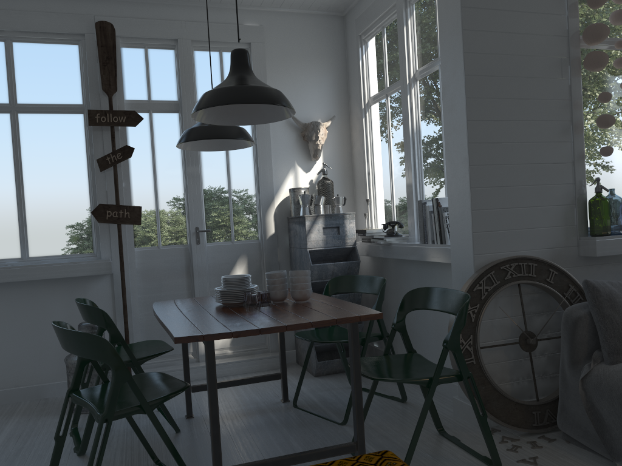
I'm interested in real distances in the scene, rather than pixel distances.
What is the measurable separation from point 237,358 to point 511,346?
2.74 meters

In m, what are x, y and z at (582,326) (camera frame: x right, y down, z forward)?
(1.63, 0.50, 3.23)

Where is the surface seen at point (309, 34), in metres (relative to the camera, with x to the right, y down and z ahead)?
(-0.02, -2.19, 5.66)

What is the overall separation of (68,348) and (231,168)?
3.08 metres

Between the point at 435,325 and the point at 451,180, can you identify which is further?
the point at 435,325

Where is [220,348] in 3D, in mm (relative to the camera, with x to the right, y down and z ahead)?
(-913, 1073, 5454)

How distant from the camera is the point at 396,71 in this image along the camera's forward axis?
16.1 feet

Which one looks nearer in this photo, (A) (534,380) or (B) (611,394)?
(B) (611,394)

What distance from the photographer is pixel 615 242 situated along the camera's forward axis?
12.3ft

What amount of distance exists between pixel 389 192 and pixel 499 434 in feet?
8.17

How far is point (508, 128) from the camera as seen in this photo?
365 centimetres

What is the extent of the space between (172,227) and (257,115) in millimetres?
2057

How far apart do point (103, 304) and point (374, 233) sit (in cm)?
263

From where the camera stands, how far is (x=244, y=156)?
5521 millimetres

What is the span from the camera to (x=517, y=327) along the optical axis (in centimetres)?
369

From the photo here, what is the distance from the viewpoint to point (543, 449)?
10.6 ft

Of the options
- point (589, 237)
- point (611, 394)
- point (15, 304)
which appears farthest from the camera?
point (15, 304)

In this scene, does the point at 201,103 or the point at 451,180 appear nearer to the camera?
the point at 201,103

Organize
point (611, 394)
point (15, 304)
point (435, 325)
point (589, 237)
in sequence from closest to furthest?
1. point (611, 394)
2. point (589, 237)
3. point (435, 325)
4. point (15, 304)

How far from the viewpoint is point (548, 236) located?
12.3ft

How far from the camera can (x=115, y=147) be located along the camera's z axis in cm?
495

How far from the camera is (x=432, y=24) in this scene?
14.1ft

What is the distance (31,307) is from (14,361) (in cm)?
49
